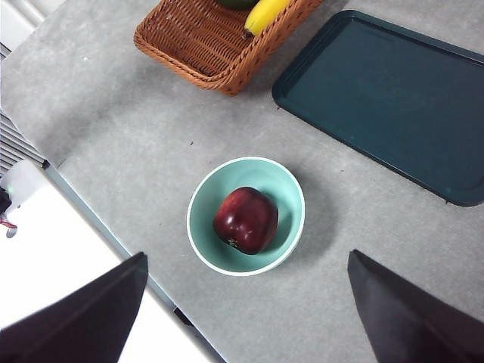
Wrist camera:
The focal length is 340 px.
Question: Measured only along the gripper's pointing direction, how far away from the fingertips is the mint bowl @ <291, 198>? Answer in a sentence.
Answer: Along the gripper's pointing direction, the mint bowl @ <291, 198> lies ahead of the fingertips by 223 millimetres.

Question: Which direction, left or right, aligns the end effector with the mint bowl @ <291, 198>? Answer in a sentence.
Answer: In this image, the mint bowl @ <291, 198> sits on the gripper's right.

